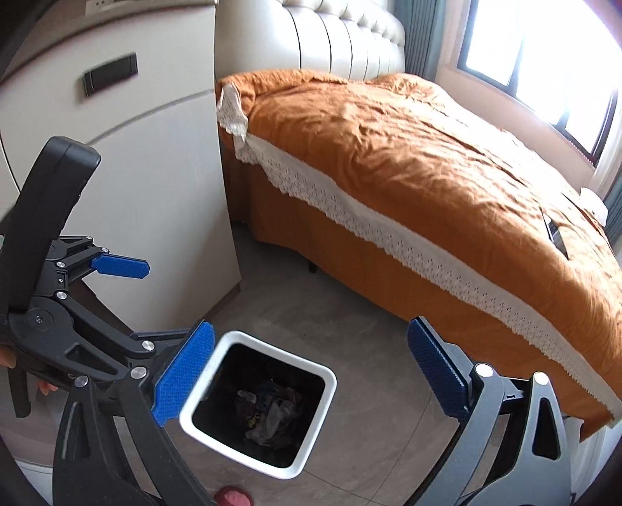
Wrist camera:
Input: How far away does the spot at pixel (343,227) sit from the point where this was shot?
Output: It's about 52.6 centimeters away.
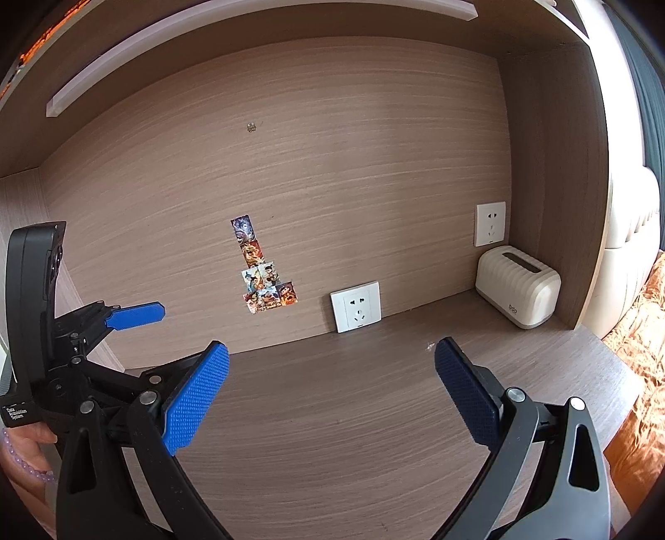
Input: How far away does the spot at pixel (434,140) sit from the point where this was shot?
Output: It's about 34.6 centimeters away.
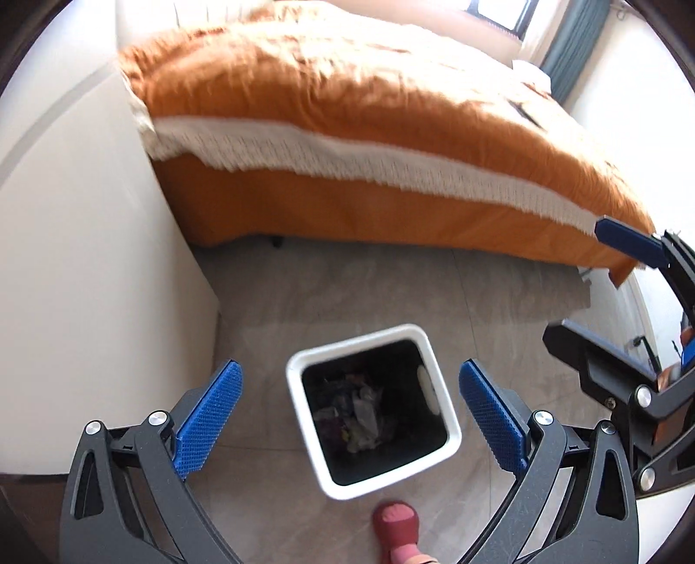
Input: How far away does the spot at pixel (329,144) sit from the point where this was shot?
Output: It's about 38.0 centimeters away.
